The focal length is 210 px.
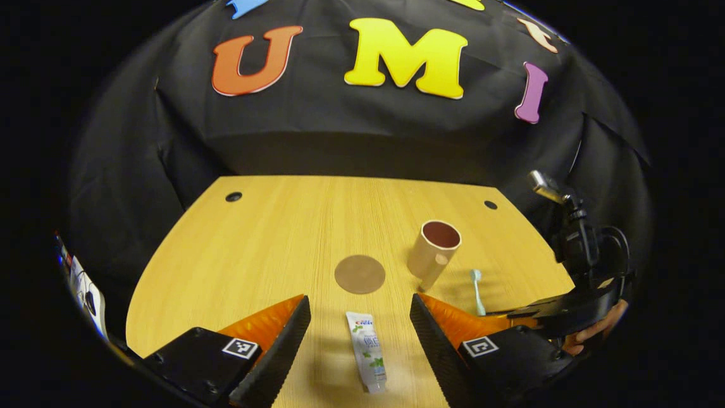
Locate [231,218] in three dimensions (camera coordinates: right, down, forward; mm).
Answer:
(-311, 34, 409)

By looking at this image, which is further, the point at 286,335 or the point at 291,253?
the point at 291,253

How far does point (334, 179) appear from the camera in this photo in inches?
23.58

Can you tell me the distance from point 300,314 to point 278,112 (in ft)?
1.837

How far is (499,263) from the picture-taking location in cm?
34.7

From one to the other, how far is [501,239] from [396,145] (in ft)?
1.361

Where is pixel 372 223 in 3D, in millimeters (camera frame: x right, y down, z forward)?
(21, 48, 436)

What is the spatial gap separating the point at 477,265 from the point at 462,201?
0.273m

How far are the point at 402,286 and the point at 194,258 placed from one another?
40.8 centimetres

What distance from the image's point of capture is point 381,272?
0.322 m

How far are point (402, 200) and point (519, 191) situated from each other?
1.906 feet

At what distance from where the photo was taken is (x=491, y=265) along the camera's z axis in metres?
0.344

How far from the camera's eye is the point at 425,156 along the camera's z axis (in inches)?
23.49

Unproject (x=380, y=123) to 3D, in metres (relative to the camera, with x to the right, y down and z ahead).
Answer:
(0.050, -0.257, 0.522)

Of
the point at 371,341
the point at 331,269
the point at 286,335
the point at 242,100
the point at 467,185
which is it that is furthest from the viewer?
the point at 467,185

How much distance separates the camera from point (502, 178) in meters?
0.666

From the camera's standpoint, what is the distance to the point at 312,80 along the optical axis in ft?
1.426

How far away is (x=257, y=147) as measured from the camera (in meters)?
0.534

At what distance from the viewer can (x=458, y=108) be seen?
1.621 ft

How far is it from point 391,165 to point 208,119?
628 millimetres

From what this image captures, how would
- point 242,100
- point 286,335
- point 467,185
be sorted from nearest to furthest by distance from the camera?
point 286,335 → point 242,100 → point 467,185

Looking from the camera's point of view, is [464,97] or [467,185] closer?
[464,97]
